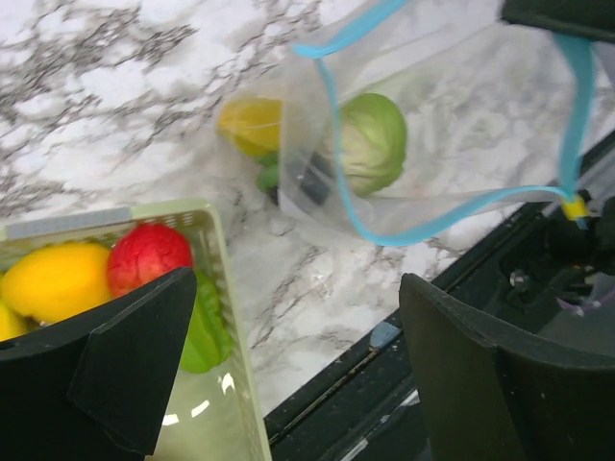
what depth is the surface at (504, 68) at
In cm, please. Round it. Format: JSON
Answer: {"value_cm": 52}
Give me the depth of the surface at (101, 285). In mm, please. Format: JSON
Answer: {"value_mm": 295}
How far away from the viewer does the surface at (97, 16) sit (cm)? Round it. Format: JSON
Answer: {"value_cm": 36}
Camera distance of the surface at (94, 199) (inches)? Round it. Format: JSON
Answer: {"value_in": 14}
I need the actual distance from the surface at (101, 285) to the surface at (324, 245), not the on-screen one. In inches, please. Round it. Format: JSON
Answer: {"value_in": 9}
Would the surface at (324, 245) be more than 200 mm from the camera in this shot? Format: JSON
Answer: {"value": true}
